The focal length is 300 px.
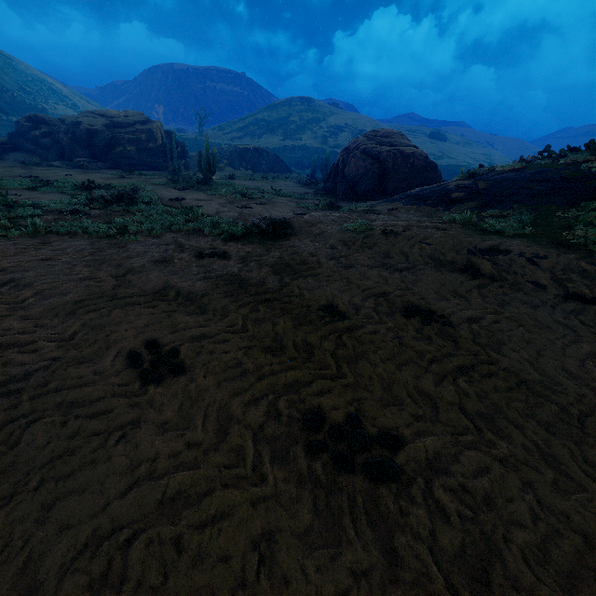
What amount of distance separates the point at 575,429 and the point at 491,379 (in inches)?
30.0

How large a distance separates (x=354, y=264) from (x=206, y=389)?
4.41 meters

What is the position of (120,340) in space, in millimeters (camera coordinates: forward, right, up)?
(3492, -2079, -497)

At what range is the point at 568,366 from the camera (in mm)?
3609

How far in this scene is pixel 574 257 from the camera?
581 cm

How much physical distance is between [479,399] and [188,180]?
67.2 feet

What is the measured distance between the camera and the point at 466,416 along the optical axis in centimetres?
284

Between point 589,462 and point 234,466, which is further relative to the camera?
point 589,462

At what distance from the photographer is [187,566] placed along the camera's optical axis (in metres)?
1.66

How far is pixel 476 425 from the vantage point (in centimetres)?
275

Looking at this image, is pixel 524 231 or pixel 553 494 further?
pixel 524 231

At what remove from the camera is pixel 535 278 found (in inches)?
220

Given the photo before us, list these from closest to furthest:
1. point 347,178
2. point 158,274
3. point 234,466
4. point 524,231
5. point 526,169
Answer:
point 234,466 < point 158,274 < point 524,231 < point 526,169 < point 347,178

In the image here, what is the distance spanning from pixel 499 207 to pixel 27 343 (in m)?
11.9

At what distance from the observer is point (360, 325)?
4199 mm

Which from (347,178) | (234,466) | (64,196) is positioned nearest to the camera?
(234,466)

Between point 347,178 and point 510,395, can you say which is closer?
point 510,395

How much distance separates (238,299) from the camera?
470cm

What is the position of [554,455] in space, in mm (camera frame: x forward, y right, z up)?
(2518, 2167, -1334)

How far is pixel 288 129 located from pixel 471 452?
79194mm

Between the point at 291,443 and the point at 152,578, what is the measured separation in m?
1.16

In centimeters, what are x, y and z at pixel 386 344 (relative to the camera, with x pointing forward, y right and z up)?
(379, 113, -59)

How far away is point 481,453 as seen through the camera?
2.44 m
